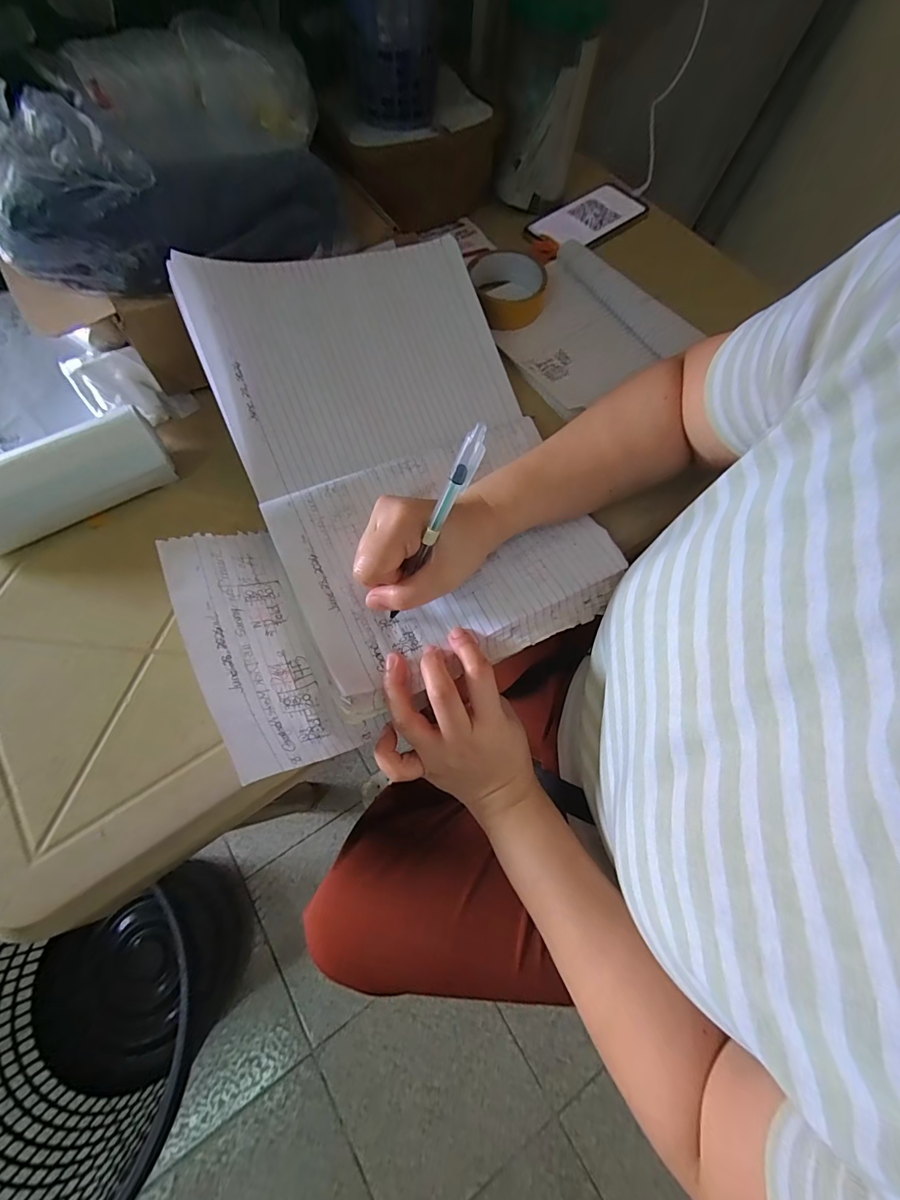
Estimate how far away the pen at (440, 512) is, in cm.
28.4
